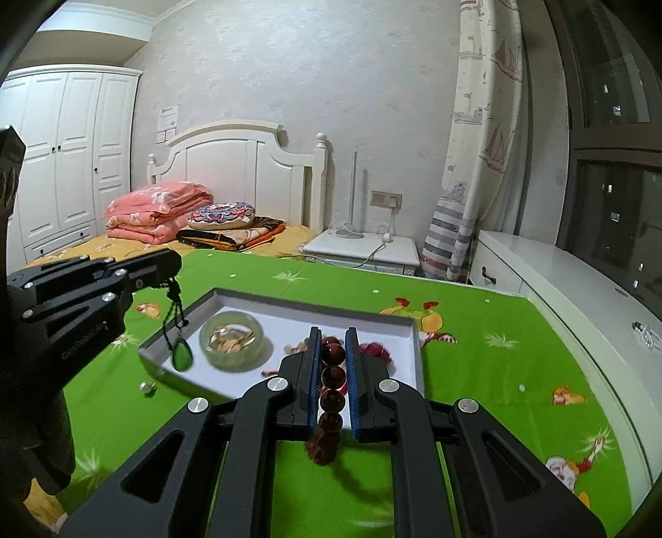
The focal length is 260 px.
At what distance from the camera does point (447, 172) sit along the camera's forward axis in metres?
1.02

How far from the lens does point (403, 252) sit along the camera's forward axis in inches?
46.88

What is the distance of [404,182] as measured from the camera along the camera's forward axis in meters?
1.33

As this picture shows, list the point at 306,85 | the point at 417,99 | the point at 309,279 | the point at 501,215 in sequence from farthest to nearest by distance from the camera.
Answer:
the point at 306,85 > the point at 417,99 > the point at 501,215 > the point at 309,279

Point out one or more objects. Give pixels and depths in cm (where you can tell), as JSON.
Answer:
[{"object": "dark red bead bracelet", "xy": [333, 377]}, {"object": "shallow white jewelry box", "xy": [417, 352], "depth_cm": 26.0}, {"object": "green pendant necklace", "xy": [182, 357]}, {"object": "bead string", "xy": [648, 333]}, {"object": "white dresser", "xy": [579, 298]}, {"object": "pale jade bangle", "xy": [232, 339]}]

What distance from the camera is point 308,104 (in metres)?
1.28

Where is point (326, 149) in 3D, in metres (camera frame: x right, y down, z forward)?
(-0.035, -0.700, 1.327)

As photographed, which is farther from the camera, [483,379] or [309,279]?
[309,279]

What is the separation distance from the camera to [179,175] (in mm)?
1598

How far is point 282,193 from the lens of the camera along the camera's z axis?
1479 mm

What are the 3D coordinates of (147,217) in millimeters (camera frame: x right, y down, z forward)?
(-1047, -317, 1146)

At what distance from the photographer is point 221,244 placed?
1.08 m

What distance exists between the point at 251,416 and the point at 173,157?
2.15 meters

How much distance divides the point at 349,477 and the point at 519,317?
15.88 inches

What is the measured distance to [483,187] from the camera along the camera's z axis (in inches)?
29.54

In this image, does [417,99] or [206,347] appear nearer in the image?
[206,347]

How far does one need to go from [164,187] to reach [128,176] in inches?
41.86

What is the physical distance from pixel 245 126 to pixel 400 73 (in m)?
0.99
